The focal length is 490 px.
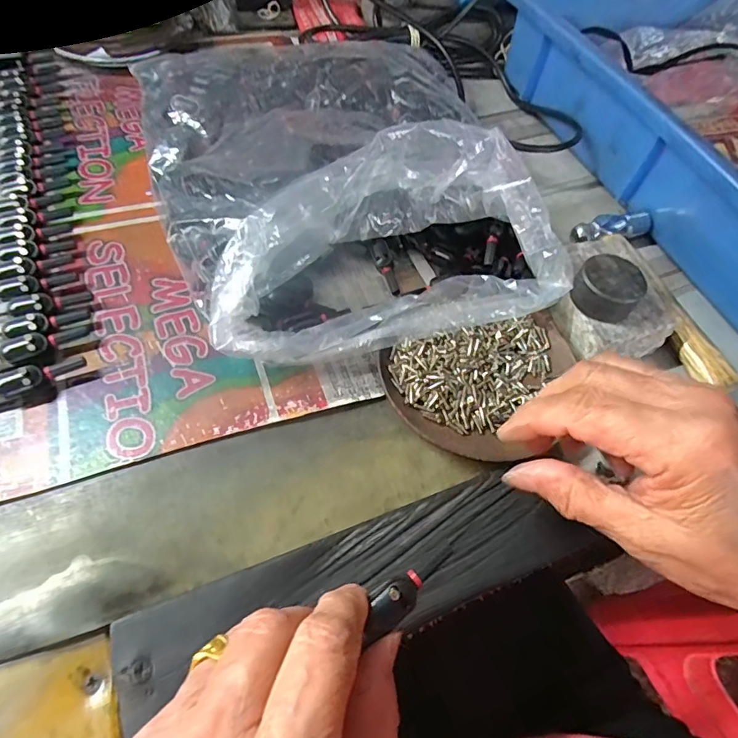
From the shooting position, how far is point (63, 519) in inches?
9.00

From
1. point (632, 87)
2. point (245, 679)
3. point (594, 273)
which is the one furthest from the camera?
point (632, 87)

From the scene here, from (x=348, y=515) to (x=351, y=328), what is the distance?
0.10m

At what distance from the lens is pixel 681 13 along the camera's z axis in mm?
515

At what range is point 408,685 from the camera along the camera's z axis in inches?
17.45

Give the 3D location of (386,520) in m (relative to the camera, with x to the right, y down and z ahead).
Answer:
(0.008, 0.073, 0.234)

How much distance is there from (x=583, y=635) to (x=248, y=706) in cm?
34.2

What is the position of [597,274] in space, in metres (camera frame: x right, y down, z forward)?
(0.134, -0.055, 0.286)

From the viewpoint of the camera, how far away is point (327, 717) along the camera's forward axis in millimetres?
128

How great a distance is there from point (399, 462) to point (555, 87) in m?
0.36

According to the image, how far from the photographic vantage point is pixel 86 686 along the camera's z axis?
0.20 m

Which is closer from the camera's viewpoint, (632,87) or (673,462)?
(673,462)

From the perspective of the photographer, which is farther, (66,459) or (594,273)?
(594,273)

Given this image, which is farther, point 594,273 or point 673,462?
point 594,273

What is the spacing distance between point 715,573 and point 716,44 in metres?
0.56

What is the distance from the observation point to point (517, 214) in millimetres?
294

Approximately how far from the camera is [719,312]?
348mm

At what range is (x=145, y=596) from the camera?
21.4 cm

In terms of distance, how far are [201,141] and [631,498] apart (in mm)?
350

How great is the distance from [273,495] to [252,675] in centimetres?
11.0

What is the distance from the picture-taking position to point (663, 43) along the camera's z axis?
49.1 centimetres

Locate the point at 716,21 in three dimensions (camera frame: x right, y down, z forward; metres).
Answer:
(0.363, -0.364, 0.512)

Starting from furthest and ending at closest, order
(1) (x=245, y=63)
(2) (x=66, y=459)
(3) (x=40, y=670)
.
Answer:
(1) (x=245, y=63) > (2) (x=66, y=459) > (3) (x=40, y=670)
